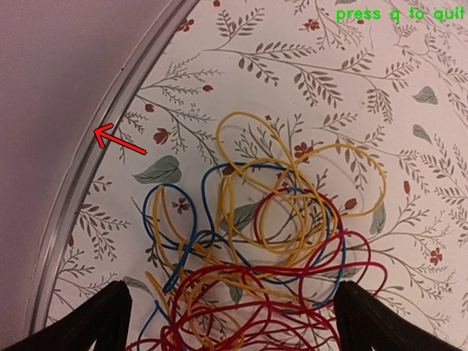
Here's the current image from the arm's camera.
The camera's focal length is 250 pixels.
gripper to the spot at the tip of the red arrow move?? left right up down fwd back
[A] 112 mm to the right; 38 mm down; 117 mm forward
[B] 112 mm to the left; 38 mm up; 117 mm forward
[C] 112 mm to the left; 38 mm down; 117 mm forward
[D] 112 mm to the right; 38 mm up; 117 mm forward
B

